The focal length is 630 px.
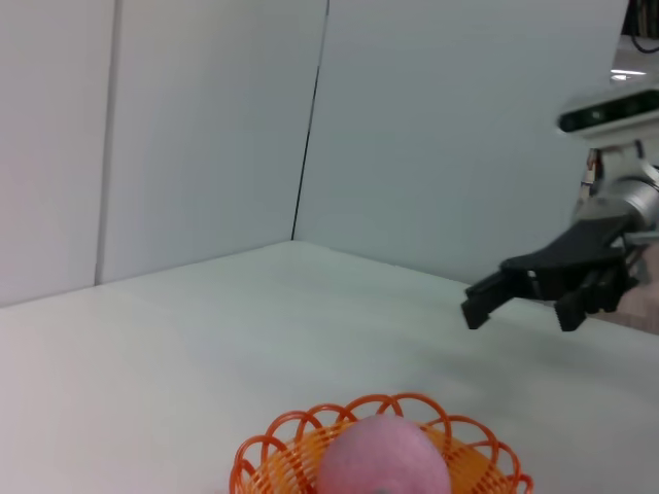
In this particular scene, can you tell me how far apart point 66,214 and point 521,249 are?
0.539 meters

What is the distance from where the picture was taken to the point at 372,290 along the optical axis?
72.6 centimetres

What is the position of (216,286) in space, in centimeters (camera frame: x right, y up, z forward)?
(-11.0, -3.8, 65.5)

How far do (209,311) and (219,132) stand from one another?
0.740ft

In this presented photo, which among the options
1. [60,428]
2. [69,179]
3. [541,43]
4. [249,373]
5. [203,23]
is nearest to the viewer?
[60,428]

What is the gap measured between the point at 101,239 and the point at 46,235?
0.060 metres

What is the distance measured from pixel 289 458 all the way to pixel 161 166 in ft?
1.307

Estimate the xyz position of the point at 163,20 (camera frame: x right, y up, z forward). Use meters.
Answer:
(-0.149, 0.216, 0.594)

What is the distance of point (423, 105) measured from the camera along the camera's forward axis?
2.677 ft

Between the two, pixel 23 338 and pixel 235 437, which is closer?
pixel 235 437

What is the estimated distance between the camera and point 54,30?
1.628ft

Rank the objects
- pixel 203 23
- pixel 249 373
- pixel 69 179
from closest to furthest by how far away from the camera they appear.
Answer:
pixel 249 373 < pixel 69 179 < pixel 203 23

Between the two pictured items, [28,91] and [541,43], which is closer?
[28,91]

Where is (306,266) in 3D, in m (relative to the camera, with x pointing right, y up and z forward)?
(-0.020, -0.020, 0.789)

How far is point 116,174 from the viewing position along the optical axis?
1.924 ft

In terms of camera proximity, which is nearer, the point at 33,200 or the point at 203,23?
the point at 33,200

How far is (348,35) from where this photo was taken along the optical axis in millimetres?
836

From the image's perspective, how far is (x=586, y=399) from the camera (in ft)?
1.698

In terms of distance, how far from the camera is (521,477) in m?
0.329

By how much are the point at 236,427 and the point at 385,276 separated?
43.6 centimetres

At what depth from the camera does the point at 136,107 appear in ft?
1.933

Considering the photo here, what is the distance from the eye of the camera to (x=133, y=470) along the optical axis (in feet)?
1.096

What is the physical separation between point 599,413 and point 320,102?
21.29 inches
